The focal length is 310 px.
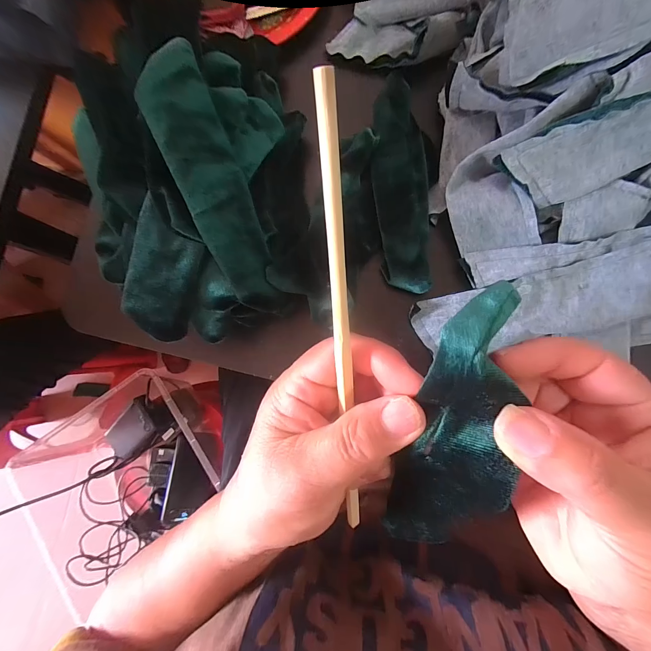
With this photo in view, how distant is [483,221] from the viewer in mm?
231

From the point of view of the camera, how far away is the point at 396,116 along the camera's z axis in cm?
24.1

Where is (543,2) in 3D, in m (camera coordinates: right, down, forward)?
(0.117, -0.173, 0.167)

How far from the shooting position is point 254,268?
206 millimetres

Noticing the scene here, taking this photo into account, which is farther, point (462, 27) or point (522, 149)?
point (462, 27)

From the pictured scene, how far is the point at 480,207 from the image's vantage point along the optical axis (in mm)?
227

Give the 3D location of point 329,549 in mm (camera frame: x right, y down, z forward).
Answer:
(3, 156, 217)

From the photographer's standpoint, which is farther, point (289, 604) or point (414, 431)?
point (289, 604)

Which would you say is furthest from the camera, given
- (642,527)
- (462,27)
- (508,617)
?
(462,27)

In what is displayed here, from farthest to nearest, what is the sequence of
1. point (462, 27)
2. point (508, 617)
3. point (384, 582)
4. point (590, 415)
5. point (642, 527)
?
point (462, 27) > point (384, 582) > point (508, 617) > point (590, 415) > point (642, 527)

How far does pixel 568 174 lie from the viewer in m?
0.205

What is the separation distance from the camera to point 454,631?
169mm

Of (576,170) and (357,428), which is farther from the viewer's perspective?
(576,170)

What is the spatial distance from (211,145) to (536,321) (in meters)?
0.248

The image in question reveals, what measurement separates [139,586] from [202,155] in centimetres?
29.1

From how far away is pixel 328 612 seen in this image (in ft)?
0.571

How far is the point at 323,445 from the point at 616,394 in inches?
4.62

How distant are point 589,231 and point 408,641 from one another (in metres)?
0.278

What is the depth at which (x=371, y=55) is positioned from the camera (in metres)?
0.269

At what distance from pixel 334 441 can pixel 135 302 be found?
161mm

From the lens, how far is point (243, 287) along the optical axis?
203 mm

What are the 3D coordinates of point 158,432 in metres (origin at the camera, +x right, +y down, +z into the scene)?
(-0.317, 0.202, 0.592)

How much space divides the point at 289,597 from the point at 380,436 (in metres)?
0.131
